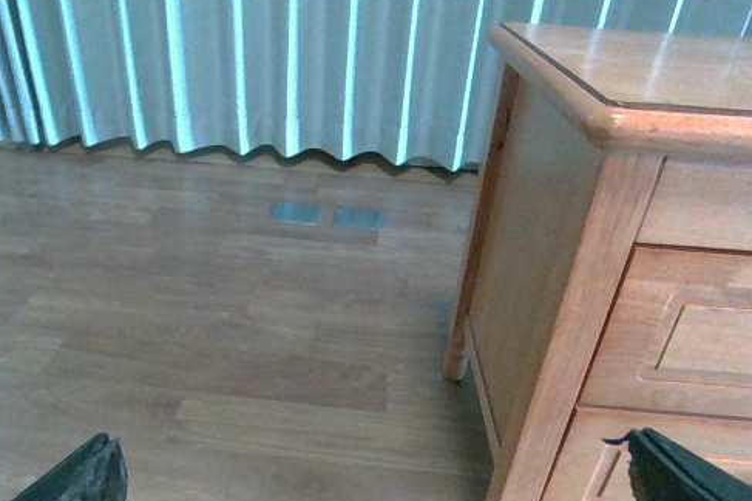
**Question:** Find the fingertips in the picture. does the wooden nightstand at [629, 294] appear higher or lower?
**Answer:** Higher.

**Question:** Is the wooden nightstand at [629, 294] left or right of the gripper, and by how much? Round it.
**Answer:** Right 23 centimeters.

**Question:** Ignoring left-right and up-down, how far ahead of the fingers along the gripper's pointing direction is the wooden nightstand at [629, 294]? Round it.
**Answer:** 33 centimeters.

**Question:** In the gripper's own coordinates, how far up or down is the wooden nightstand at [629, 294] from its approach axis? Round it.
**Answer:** Down 13 centimeters.

